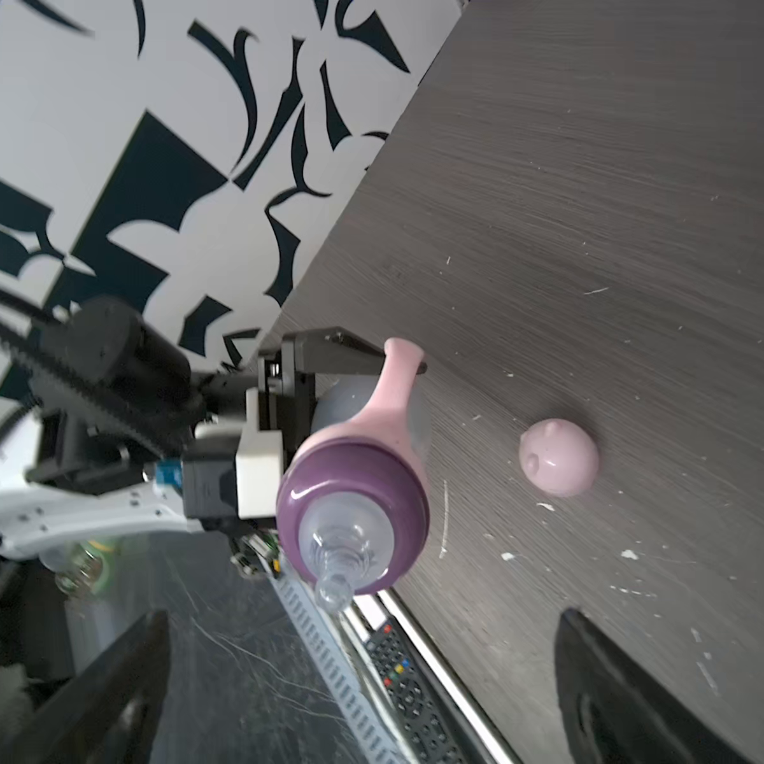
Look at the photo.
Input: Could you estimate how far the purple collar is from the fingertips of the gripper?
Options: 3in | 5in | 10in
Output: 3in
Input: In this wrist-cam shot, is the pink domed cap on the left or the right side of the fingers?
Options: left | right
Output: right
Input: how far forward must the claw go to be level with the pink domed cap
Options: 10in | 7in
Output: 10in
